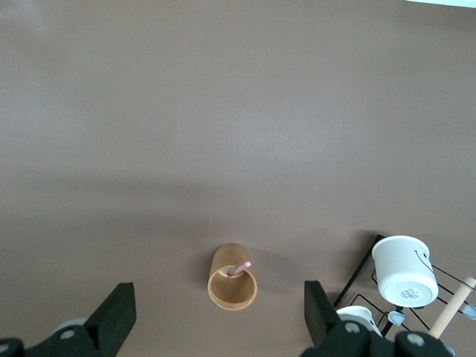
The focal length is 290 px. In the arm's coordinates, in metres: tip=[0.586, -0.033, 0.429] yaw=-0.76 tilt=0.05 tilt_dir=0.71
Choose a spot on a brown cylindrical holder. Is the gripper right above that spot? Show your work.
Brown cylindrical holder: at (232, 293)
Where the gripper would land: (231, 194)
Gap right in the image ≈ 0.000 m
Gap up in the image ≈ -0.173 m
Image right, in the arm's axes = (cos(yaw), sin(yaw)) = (cos(-0.76), sin(-0.76)) = (0.725, -0.689)
Image up, in the arm's axes = (-sin(yaw), cos(yaw)) = (0.689, 0.725)
Move = gap right · image right + gap up · image up = 0.000 · (0.725, -0.689) + (-0.173) · (0.689, 0.725) = (-0.119, -0.125) m
New position = tip + move = (0.586, -0.033) + (-0.119, -0.125) = (0.467, -0.158) m
Distance to move = √((-0.119)² + (-0.125)²) = 0.173 m
Lined up (within 0.02 m)? 0.173 ≥ 0.02, so no
